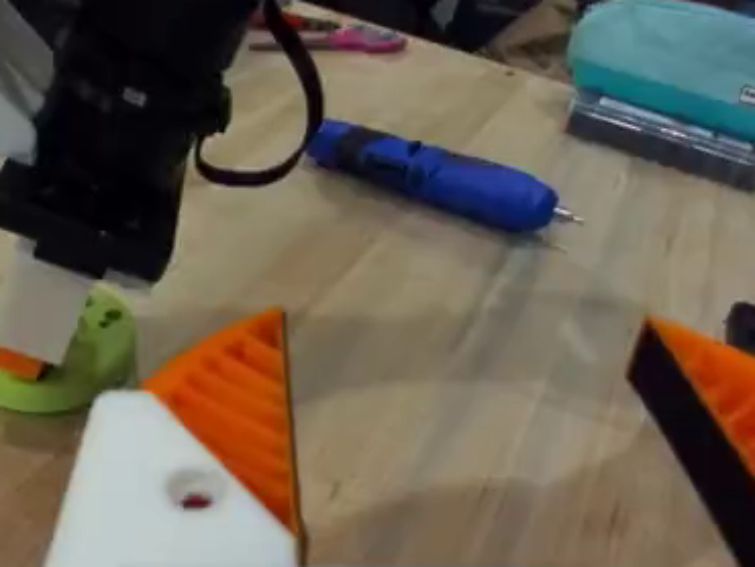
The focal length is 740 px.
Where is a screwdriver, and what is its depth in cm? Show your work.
Location: (431, 168)
Endpoints: (426, 205), (445, 149)
Size in the image = sqrt((445 - 426)**2 + (205 - 149)**2) = 59 px
Real size ~ 4.5 cm
Distance from the camera = focal length * real size / size in the image = 740 * 4.5 / 59 = 56.4 cm
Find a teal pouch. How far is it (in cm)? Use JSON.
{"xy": [696, 60], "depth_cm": 72.6}
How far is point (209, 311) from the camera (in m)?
0.451
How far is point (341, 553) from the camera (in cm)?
33.0
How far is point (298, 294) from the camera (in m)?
0.477
